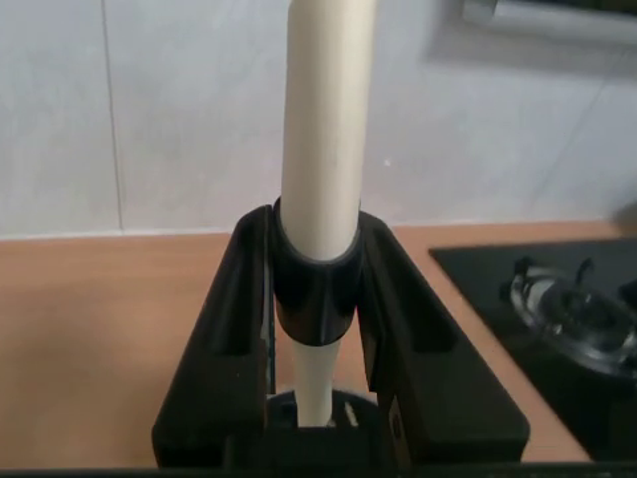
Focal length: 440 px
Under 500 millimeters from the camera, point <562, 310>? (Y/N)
N.
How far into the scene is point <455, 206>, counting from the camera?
76.6 centimeters.
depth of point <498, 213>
80.0 centimeters.
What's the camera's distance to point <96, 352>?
45.7 centimeters.
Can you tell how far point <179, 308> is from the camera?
53.7 centimeters.
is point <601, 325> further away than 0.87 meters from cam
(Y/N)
N.
